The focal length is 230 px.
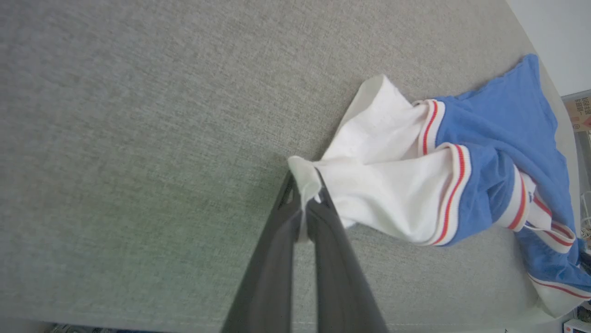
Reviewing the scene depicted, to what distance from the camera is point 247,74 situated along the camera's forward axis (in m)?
0.112

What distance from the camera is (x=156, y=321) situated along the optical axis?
10.1 centimetres

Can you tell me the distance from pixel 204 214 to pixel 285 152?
50 millimetres

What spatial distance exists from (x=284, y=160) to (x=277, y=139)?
0.46 inches

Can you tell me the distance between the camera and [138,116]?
0.093 meters

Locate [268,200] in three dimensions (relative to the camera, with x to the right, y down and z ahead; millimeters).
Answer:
(-13, 22, 119)

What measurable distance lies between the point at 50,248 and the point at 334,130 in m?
0.141

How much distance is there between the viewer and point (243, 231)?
0.375ft

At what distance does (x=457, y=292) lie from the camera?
8.14 inches

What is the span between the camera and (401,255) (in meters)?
0.167

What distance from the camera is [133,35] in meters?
0.090

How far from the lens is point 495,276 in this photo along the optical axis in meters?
0.243

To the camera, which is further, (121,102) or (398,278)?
(398,278)

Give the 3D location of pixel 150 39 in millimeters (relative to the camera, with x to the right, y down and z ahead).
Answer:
(-60, -50, 93)

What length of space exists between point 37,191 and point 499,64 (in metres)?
0.384

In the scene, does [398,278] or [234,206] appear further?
[398,278]

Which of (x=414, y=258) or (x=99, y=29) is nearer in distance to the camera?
(x=99, y=29)

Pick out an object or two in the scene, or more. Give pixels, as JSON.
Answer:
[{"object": "white sleeve", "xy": [369, 184]}]
